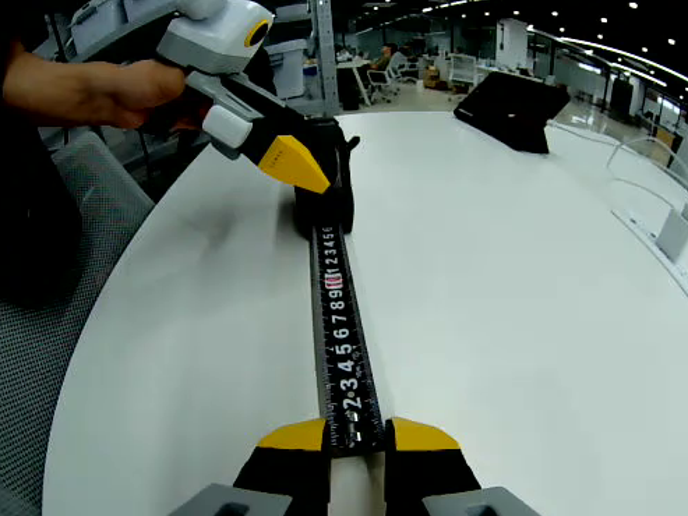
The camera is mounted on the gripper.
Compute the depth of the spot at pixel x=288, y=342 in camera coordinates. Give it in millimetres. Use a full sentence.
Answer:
From where the picture was taken, the spot at pixel x=288, y=342 is about 167 millimetres away.
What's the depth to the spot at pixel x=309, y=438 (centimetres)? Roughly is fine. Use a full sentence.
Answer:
From the viewpoint of this photo, the spot at pixel x=309, y=438 is 8 centimetres away.
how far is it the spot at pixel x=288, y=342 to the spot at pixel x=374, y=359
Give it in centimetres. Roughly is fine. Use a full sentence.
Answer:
The spot at pixel x=374, y=359 lies at a distance from the spot at pixel x=288, y=342 of about 5 centimetres.
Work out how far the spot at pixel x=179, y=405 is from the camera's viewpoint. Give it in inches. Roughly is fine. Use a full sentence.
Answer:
Measured from the camera, the spot at pixel x=179, y=405 is 5 inches away.
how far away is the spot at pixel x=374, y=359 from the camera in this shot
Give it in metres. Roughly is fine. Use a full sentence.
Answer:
The spot at pixel x=374, y=359 sits 0.15 metres from the camera.
